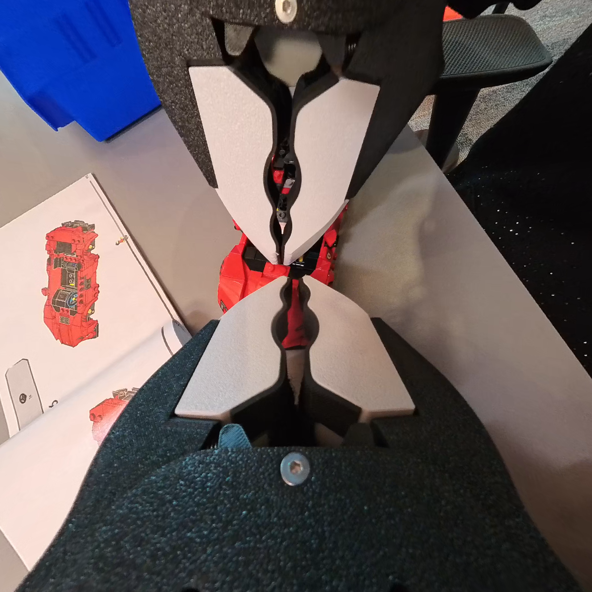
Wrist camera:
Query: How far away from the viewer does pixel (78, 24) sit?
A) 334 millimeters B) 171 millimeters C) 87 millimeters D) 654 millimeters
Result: B
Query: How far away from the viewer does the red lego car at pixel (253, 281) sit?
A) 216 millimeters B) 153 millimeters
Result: B
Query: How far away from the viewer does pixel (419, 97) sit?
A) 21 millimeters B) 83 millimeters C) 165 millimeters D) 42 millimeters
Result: B
